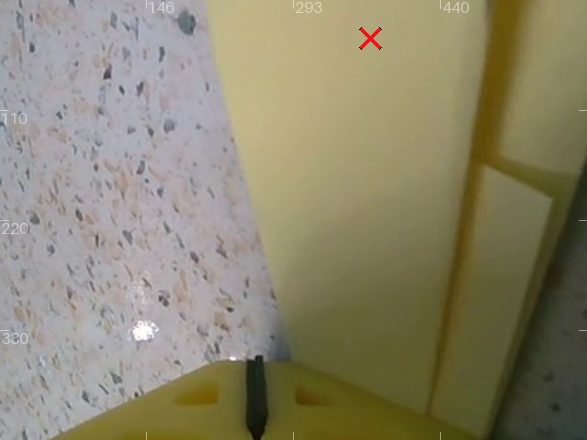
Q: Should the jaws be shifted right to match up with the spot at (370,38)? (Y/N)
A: Y
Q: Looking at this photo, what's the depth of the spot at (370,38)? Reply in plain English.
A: That's 2.6 inches.
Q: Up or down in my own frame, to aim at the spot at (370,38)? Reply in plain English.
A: Move the hand up.
